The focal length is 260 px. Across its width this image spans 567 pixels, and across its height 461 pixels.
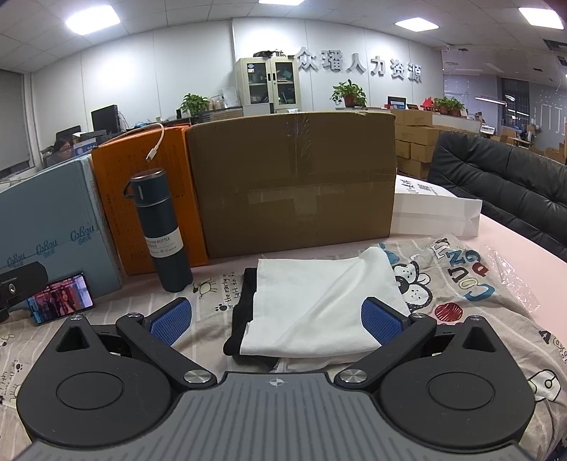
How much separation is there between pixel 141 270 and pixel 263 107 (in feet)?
6.686

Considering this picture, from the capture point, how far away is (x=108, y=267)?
1.493 feet

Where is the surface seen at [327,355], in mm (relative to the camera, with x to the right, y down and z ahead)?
(63, 140, 286)

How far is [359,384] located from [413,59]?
19.685 ft

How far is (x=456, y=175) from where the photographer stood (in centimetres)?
145.7

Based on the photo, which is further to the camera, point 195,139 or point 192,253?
point 192,253

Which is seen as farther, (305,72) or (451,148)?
(305,72)

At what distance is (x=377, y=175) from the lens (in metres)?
0.513

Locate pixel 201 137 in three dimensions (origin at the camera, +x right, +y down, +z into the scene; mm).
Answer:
(-135, -182, 452)

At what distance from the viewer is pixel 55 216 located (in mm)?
365

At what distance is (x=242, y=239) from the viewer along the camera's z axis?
0.549 m

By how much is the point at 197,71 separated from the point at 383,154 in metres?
3.795

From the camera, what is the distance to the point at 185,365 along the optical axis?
0.061 m

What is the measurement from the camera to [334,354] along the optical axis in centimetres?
28.6

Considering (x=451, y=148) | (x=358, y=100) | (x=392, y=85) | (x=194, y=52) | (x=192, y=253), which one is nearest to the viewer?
(x=192, y=253)

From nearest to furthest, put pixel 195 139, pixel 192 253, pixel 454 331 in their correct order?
pixel 454 331 → pixel 195 139 → pixel 192 253

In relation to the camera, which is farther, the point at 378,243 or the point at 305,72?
the point at 305,72

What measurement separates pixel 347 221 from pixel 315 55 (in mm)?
4191

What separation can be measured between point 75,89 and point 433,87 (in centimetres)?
671.3

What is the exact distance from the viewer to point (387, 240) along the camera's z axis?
56.6 cm

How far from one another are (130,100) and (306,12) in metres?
2.964

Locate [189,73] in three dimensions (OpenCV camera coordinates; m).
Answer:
(-1.245, -2.383, 3.212)

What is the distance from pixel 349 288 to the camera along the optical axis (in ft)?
1.238
